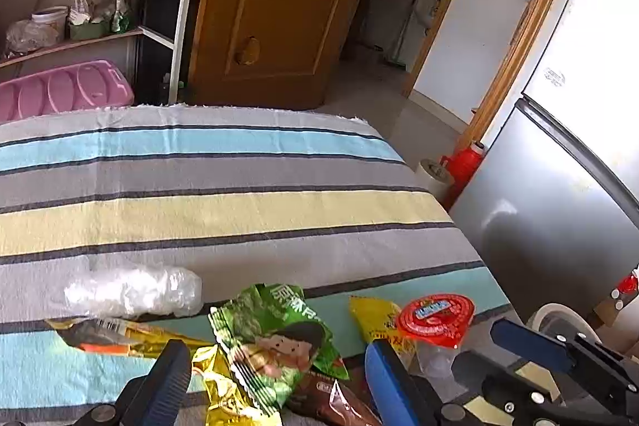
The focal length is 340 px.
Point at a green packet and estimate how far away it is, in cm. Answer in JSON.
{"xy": [271, 337], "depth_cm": 15.2}
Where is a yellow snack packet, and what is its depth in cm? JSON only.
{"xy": [230, 419], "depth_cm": 14.8}
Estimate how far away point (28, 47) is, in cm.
67.7
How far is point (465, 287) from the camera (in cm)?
26.1
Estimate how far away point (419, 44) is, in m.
2.887
